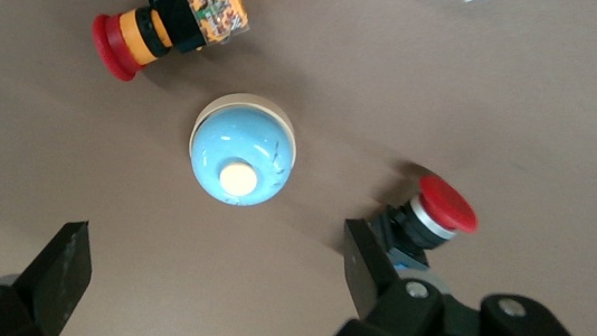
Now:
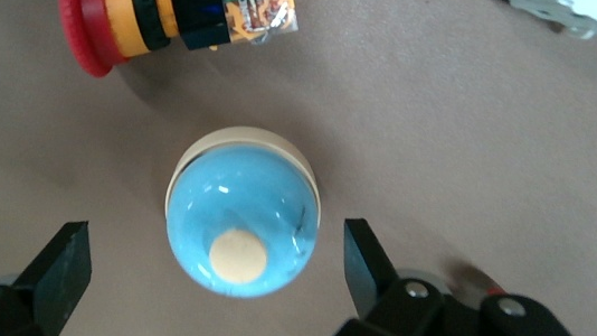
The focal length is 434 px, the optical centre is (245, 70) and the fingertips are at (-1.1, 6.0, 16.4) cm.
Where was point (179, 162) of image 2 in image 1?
[195, 124]
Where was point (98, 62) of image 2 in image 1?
[125, 72]
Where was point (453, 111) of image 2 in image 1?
[378, 57]
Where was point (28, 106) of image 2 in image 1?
[86, 105]
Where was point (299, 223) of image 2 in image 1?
[275, 153]
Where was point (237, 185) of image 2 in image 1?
[233, 134]
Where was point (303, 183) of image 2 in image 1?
[277, 125]
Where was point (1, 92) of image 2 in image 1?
[66, 99]
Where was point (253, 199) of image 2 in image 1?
[244, 142]
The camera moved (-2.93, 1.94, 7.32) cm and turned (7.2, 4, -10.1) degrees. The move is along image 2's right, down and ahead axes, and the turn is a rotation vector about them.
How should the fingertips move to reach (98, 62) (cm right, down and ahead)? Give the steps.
In image 1: (125, 72)
Lens distortion: small
Corrected for the turn = (125, 72) rotated by (-7.2, -4, 10.1) degrees = (88, 103)
Parallax in y = 103 - 62 = 41 px
Pixels from centre = 103 - 70 = 33 px
Depth = (focal length × move down - pixels from centre × move ahead) / parallax = (434 × 1.94 - 33 × 7.32) / 41 = (841.96 - 241.56) / 41 = 600.4 / 41 = 14.6 cm
Right of the camera = (x - centre x) × depth / focal length = (98 - 245) × 14.6 / 434 = -4.9 cm
Down from the camera = (y - centre y) × depth / focal length = (62 - 70) × 14.6 / 434 = -0.3 cm
From the fingertips = (right, down, depth) - fingertips = (-4.9, -0.3, 14.6) - (-1.1, 6.0, 16.4) = (-3.8, -6.3, -1.8) cm
Between the fingers? no
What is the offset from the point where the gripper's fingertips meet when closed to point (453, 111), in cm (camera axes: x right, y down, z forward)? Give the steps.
In image 1: (378, 57)
Lens distortion: small
Corrected for the turn = (378, 57) rotated by (-7.2, -4, 10.1) degrees = (342, 132)
Parallax in x = 342 - 453 = -111 px
Pixels from centre = 342 - 245 = 97 px
Depth = (focal length × move right - pixels from centre × move ahead) / parallax = (434 × (-2.93) - 97 × 7.32) / (-111) = (-1271.62 - 710.04) / (-111) = -1981.66 / (-111) = 17.9 cm
Right of the camera = (x - centre x) × depth / focal length = (453 - 245) × 17.9 / 434 = 8.6 cm
Down from the camera = (y - centre y) × depth / focal length = (111 - 70) × 17.9 / 434 = 1.7 cm
From the fingertips = (right, down, depth) - fingertips = (8.6, 1.7, 17.9) - (-1.1, 6.0, 16.4) = (9.7, -4.3, 1.5) cm
Between the fingers? no
